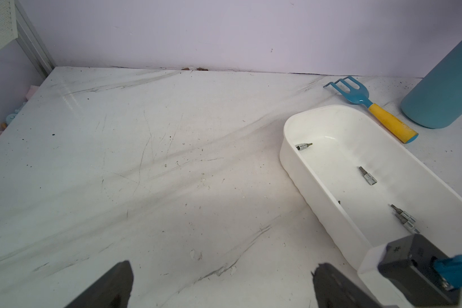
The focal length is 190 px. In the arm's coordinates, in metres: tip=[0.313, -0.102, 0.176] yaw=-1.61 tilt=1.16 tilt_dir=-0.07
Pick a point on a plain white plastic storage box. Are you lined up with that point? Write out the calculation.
Plain white plastic storage box: pixel (349, 204)
Going straight down, the gripper lands at: (216, 307)
Gap right in the picture ~ 0.205 m
Gap up in the picture ~ 0.123 m
Picture right, in the arm's axes = (cos(yaw), sin(yaw)) = (cos(-1.61), sin(-1.61)) = (-0.039, -0.999)
Picture up, in the arm's axes = (-sin(yaw), cos(yaw)) = (0.999, -0.039)
Move = gap right * picture right + gap up * picture up = 0.205 * (-0.039, -0.999) + 0.123 * (0.999, -0.039) = (0.115, -0.210) m
Target = tip + move = (0.313, -0.102) + (0.115, -0.210) = (0.428, -0.312) m
Length of the move = sqrt(0.115**2 + (-0.210)**2) = 0.239 m
Lined up (within 0.02 m)? 0.239 >= 0.02, so no
